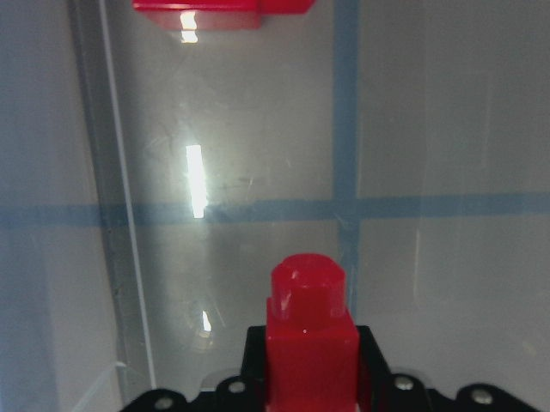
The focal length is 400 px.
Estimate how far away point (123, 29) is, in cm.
15.5
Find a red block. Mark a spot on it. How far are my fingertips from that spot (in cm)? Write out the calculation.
Where the fingertips would meet: at (308, 350), depth ≈ 16.0 cm
Red block: at (312, 338), depth ≈ 12.7 cm
Ahead = object depth - fingertip depth = 12.7 - 16.0 = -3.3 cm
Right of the fingertips ≈ -0.1 cm
Down from the fingertips ≈ -1.5 cm
Straight-line distance = √(ahead² + right² + down²) = √((-3.3)² + (-0.1)² + (-1.5)²) = 3.6 cm
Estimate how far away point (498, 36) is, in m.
0.160
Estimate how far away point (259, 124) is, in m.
0.166
